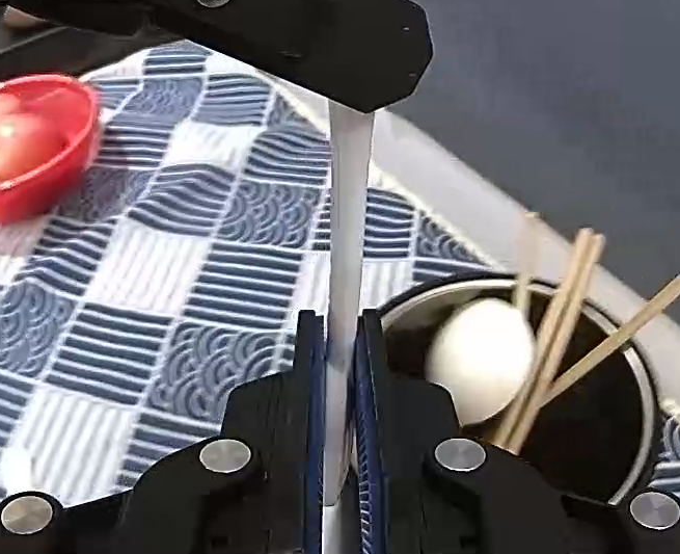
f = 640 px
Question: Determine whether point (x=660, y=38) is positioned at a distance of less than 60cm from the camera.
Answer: yes

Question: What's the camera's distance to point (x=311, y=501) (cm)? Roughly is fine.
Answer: roughly 8cm

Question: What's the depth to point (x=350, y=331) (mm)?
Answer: roughly 117mm

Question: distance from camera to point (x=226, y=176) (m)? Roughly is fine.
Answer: roughly 0.52m

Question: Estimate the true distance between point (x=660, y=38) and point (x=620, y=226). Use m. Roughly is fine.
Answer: roughly 0.13m

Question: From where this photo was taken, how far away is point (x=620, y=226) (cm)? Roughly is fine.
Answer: roughly 39cm

